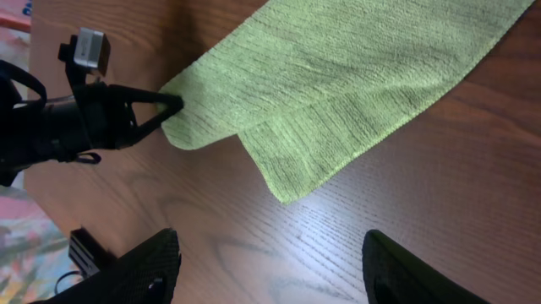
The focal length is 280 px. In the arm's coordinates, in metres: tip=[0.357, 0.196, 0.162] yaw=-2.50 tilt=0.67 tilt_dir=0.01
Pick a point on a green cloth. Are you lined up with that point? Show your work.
Green cloth: pixel (331, 67)
Where the gripper would land if lowered straight down: (374, 182)
Error right in the picture: about -0.039 m
Error up in the picture: about 0.103 m
Picture right, in the arm's axes = (cos(yaw), sin(yaw)) = (cos(-2.50), sin(-2.50)) = (-0.801, -0.598)
Picture up, in the arm's axes = (-sin(yaw), cos(yaw)) = (0.598, -0.801)
Move = error right * picture right + error up * picture up = -0.039 * (-0.801, -0.598) + 0.103 * (0.598, -0.801) = (0.093, -0.059) m
Target = tip + move = (0.357, 0.196) + (0.093, -0.059) = (0.450, 0.137) m
Distance to move = sqrt(0.093^2 + (-0.059)^2) = 0.110 m
Lined up (within 0.02 m)? 0.110 >= 0.02, so no
